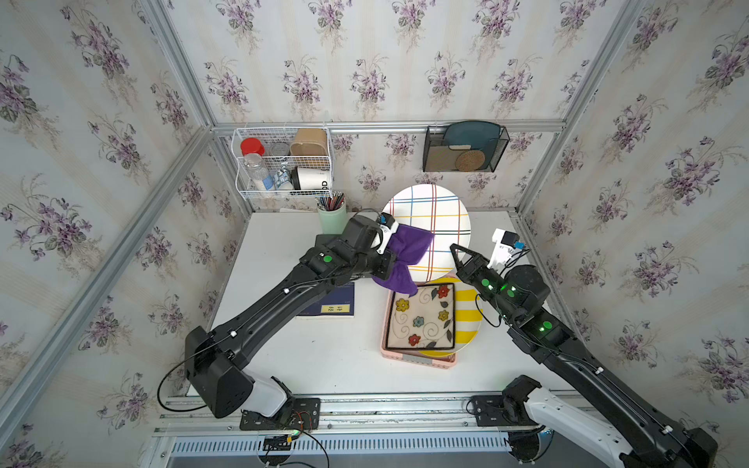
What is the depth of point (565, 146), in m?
1.005
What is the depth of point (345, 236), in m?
0.559
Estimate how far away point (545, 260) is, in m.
1.120
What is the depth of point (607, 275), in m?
0.841
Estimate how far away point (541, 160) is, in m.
1.083
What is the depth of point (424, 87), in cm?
90.2
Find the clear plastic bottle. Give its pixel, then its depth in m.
(256, 173), 0.935 m
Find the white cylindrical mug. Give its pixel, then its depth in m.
(303, 178), 0.960 m
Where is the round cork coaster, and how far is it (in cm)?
(468, 160), 98.8 cm
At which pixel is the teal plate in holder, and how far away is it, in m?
(479, 135), 0.939 m
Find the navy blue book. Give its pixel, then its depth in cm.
(338, 302), 95.2 cm
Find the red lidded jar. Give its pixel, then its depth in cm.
(249, 146), 93.7 cm
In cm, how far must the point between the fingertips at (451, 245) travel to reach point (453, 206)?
9.6
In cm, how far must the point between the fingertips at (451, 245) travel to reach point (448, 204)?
10.1
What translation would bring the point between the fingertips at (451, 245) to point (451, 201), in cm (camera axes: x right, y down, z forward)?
0.4, -10.8, 1.3
